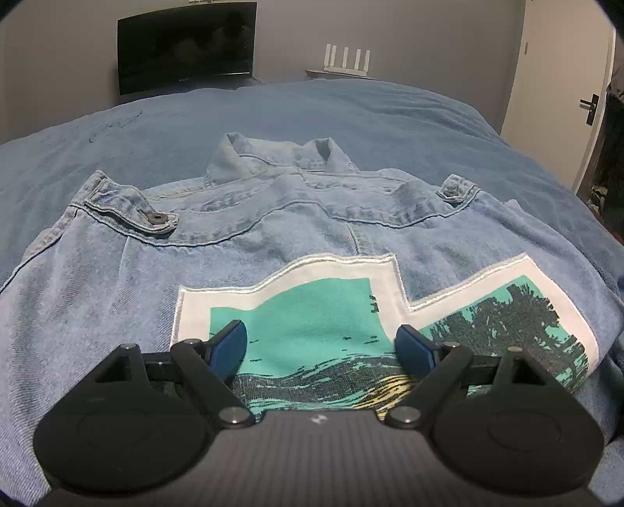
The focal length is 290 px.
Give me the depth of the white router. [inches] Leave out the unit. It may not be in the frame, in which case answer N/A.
61.1
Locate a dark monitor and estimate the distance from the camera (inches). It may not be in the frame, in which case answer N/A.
x=187, y=43, 45.5in
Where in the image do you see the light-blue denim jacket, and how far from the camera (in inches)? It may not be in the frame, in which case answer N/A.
x=273, y=234, 8.8in
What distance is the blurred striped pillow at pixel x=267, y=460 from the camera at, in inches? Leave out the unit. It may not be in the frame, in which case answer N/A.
N/A
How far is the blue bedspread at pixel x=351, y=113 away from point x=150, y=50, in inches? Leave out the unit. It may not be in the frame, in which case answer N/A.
55.1
